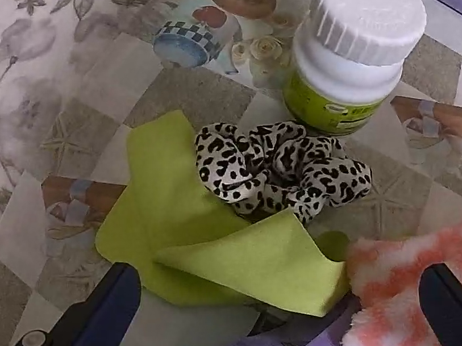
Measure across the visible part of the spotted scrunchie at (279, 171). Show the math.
Actual span ≈ 8.7 cm
Opposite edges: (195, 160), (372, 182)
Span in the image = √((372 - 195)² + (182 - 160)²) = 178 px
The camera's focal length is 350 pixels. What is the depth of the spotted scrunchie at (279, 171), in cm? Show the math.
Distance from the camera = focal length · actual span / span in the image = 350 · 8.7 / 178 = 17.1 cm
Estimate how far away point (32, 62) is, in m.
0.214
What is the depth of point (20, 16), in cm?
22.6
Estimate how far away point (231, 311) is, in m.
0.181
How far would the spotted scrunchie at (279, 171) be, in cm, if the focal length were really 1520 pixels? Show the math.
Distance from the camera = focal length · actual span / span in the image = 1520 · 8.7 / 178 = 74.3 cm
